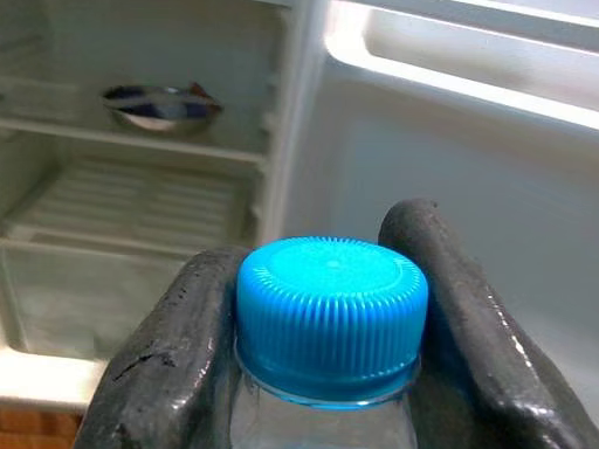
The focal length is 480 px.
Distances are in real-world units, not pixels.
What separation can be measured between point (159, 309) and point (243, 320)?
0.043 feet

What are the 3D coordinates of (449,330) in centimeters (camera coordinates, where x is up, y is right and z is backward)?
(-1.5, 2.1, -6.7)

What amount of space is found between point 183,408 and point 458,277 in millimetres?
45

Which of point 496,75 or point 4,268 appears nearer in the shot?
point 496,75

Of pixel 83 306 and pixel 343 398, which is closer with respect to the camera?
pixel 343 398

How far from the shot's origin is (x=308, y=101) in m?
0.333

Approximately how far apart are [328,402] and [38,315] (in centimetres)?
77.5

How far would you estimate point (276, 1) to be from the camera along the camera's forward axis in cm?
49.6

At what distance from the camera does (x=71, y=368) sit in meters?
0.743

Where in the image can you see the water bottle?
(331, 365)

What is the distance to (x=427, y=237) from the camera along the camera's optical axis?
86 mm

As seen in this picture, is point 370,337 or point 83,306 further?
point 83,306

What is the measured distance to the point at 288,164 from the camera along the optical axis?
1.176ft

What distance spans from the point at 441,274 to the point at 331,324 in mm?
22

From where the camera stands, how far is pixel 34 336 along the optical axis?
0.733 meters

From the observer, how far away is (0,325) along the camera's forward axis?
2.320 feet

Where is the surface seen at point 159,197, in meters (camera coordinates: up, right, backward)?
(0.046, -0.236, -0.782)

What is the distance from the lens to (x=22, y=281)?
678mm
